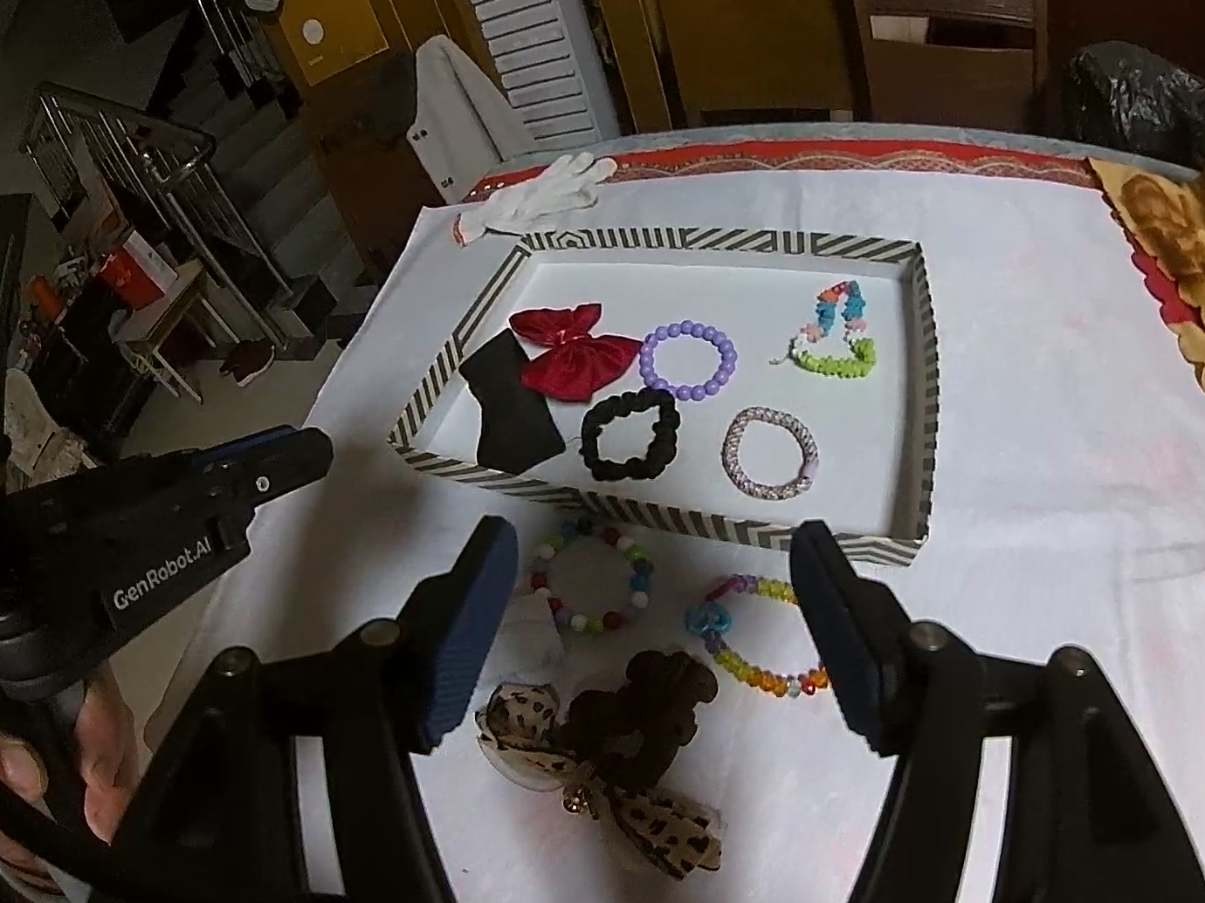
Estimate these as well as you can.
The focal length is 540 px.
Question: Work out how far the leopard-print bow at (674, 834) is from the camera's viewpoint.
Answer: 159 millimeters

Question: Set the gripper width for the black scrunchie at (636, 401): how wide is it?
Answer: 57 millimeters

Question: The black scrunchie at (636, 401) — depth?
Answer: 335 millimeters

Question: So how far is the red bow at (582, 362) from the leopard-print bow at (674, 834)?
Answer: 278 millimeters

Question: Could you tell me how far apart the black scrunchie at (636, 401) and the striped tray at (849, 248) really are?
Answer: 189 millimeters

